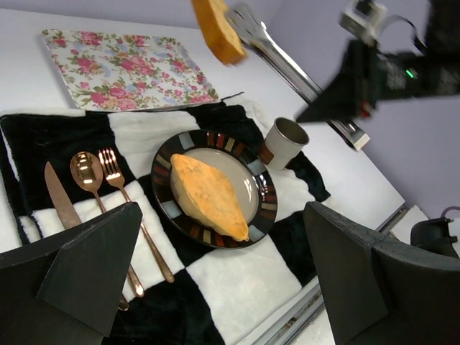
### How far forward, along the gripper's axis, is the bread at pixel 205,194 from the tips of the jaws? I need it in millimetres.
~150 mm.

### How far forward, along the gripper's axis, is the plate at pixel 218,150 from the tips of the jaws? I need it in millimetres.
~278 mm.

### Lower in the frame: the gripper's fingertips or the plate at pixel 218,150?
The gripper's fingertips.

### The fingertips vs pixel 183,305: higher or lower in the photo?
Higher.

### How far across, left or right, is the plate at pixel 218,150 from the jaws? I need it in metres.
Left 0.02 m.

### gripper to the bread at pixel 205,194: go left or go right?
Left.

